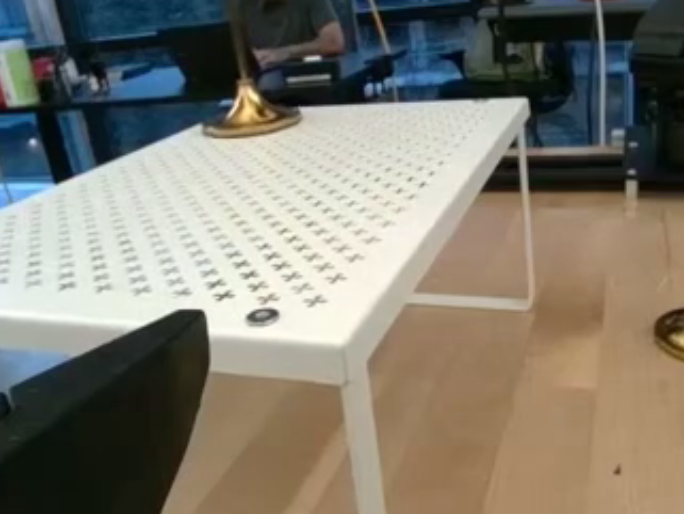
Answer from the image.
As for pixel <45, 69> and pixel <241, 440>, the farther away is pixel <45, 69>.
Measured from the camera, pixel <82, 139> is 3.84m away.
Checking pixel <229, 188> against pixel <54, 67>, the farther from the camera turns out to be pixel <54, 67>.
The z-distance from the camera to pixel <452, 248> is 0.63m.
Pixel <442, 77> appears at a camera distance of 3.18m.
